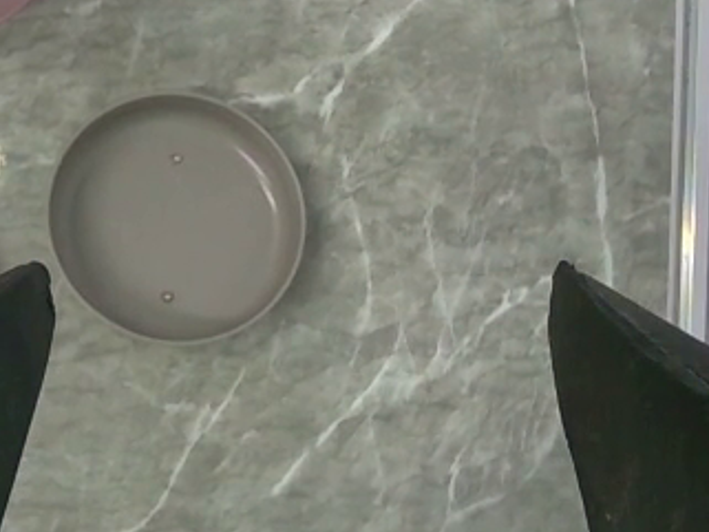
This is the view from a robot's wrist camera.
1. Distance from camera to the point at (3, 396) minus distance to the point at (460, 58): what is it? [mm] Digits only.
-298
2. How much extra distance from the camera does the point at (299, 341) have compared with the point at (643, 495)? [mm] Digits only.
302
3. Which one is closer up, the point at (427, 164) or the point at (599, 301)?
point at (599, 301)
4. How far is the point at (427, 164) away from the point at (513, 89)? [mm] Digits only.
60
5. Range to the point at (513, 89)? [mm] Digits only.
432
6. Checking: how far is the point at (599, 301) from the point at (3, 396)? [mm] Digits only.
88
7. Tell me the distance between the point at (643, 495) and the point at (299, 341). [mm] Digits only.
308
